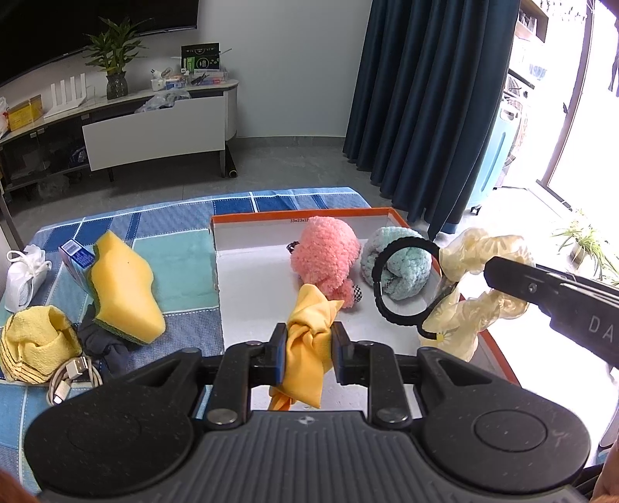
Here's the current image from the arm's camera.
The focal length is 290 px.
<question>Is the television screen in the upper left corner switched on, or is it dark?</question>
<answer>It is dark</answer>
<question>The orange-rimmed box at x=248, y=279 — depth in cm?</question>
<answer>Approximately 30.6 cm.</answer>
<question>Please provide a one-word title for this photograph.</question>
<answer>Tabletop</answer>
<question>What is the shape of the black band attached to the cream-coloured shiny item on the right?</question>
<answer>A rounded loop</answer>
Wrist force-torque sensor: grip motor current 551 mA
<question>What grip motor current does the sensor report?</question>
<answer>551 mA</answer>
